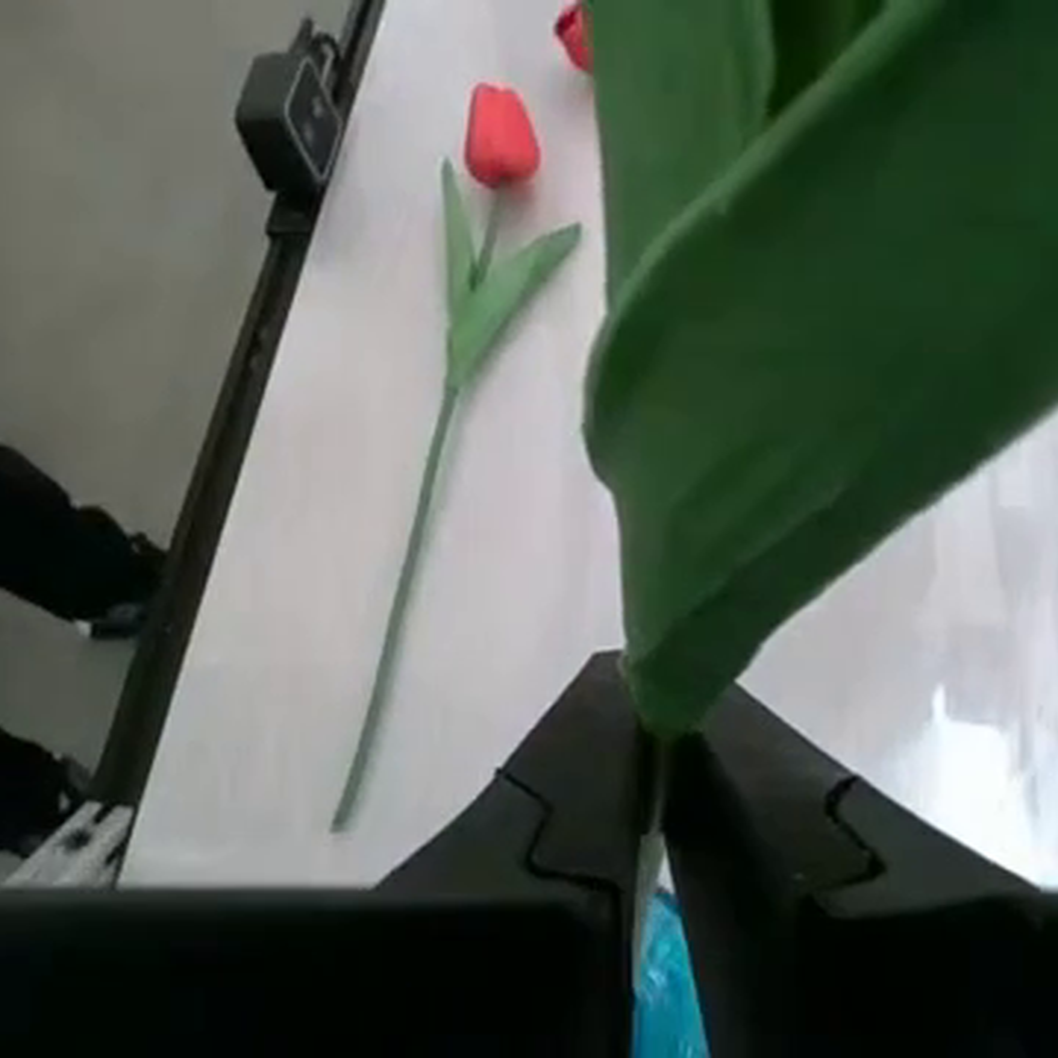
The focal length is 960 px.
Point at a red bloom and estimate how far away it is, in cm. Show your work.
Pixel: (504, 148)
Opposite edges: (502, 86), (502, 186)
Span in pixels = 186 - 86 = 100 px
True span ~ 4.4 cm
Distance = focal length * true span / span in pixels = 960 * 4.4 / 100 = 42.2 cm
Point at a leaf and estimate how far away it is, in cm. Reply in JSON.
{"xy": [518, 277], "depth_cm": 42.1}
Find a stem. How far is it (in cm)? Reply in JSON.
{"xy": [445, 412], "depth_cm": 39.6}
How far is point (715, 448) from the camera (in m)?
0.07
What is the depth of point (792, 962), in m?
0.06
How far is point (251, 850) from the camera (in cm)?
32.6
